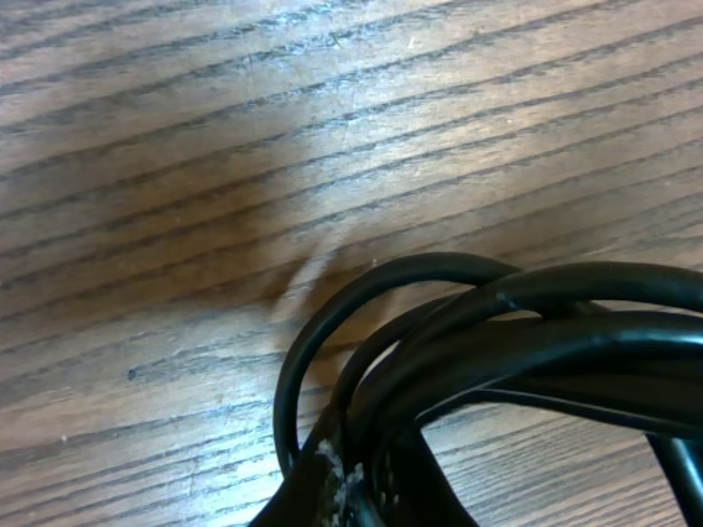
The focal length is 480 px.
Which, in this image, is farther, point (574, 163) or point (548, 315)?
point (574, 163)

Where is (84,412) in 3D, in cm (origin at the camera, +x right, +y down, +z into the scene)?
(-6.2, 3.4, 11.3)

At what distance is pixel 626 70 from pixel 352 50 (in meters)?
0.076

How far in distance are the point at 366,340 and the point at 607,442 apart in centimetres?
9.8

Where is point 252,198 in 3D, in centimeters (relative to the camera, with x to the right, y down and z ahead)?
(-2.2, -1.5, 11.0)

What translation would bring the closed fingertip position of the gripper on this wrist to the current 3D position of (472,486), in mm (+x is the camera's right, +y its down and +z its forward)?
(33, 36, 51)

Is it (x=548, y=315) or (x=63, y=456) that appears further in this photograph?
(x=63, y=456)

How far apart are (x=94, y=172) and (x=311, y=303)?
0.181 ft

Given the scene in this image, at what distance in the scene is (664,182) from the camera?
136mm

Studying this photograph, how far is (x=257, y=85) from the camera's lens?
0.105 meters

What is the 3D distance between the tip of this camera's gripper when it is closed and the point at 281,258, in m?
0.046

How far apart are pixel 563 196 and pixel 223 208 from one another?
0.295ft

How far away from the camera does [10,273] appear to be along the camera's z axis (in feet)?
0.337

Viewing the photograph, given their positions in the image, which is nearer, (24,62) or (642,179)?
(24,62)

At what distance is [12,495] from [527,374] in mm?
119

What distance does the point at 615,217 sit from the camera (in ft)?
0.441

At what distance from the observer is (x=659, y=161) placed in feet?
0.439

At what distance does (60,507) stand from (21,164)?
0.081 metres

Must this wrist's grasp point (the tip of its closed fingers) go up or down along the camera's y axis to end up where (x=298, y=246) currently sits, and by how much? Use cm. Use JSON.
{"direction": "up", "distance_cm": 3.8}

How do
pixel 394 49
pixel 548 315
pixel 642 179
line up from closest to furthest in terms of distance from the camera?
pixel 548 315
pixel 394 49
pixel 642 179

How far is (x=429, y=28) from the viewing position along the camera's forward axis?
0.110 metres

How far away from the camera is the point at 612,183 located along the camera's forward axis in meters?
0.132

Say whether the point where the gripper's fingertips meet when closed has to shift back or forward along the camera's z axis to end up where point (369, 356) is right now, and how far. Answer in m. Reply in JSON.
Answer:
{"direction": "forward", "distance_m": 0.021}

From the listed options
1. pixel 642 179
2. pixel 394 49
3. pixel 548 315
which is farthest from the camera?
pixel 642 179

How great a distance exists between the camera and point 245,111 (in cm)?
10.6

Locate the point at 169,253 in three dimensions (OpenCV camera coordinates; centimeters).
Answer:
(-4.1, -0.2, 10.9)

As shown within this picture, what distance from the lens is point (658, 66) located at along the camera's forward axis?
0.126 meters
